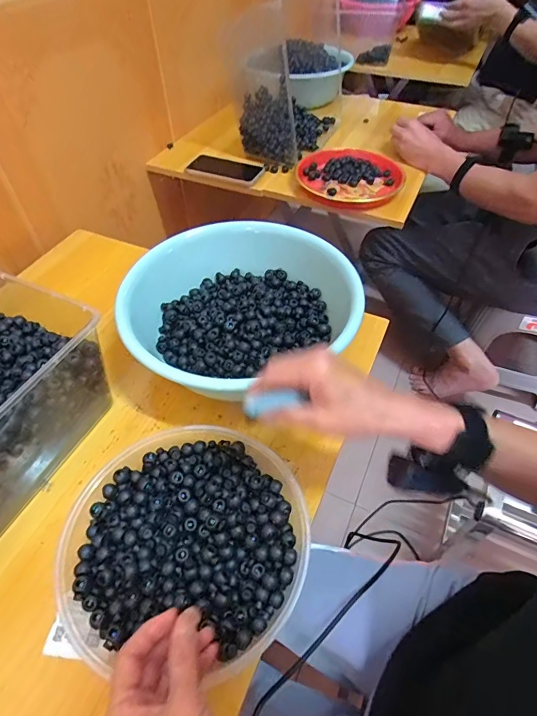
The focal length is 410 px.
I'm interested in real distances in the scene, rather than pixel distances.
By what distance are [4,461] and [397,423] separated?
0.36 meters

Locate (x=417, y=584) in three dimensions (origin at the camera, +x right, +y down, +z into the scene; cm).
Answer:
(16.6, 25.1, 45.7)

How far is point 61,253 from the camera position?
69.1cm

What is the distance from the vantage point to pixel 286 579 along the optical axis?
37.3 cm

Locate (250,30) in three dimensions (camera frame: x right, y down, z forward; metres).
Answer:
(-0.045, -0.795, 1.002)

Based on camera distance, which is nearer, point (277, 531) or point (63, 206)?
point (277, 531)

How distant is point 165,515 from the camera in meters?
0.41

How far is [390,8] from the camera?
4.247 ft

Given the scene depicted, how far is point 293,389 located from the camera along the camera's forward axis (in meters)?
0.34

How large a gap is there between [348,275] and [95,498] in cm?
40.6

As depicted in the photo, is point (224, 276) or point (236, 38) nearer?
point (224, 276)

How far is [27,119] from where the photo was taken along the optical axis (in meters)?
0.67

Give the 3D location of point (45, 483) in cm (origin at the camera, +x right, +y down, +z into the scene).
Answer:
(-25.0, 14.1, 46.3)

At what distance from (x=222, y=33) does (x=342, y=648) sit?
1.32 meters

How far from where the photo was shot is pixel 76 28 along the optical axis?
699mm

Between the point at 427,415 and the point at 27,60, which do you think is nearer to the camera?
the point at 427,415

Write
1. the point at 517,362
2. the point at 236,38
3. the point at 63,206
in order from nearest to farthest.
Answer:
the point at 63,206 → the point at 236,38 → the point at 517,362

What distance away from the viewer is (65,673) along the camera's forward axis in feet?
1.17

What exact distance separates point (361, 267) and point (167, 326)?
0.67m

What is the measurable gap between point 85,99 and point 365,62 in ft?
3.15

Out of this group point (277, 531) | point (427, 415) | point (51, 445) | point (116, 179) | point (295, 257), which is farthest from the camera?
point (116, 179)

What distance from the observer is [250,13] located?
0.96 meters

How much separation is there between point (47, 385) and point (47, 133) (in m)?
0.54
